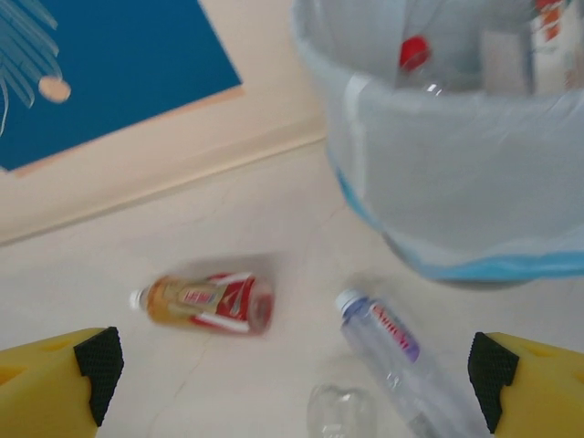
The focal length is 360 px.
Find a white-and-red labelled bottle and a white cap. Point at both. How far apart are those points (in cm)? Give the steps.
White-and-red labelled bottle: pixel (228, 303), depth: about 38.9 cm
White cap: pixel (348, 297), depth: about 37.2 cm
Difference across the image: about 12.7 cm
Depth difference = 38.9 - 37.2 = 1.7 cm
Straight-line distance = sqrt(difference across the image^2 + depth difference^2) = sqrt(12.7^2 + 1.7^2) = 12.8 cm
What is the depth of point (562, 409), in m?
0.06
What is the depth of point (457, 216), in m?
0.20
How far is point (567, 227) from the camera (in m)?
0.20
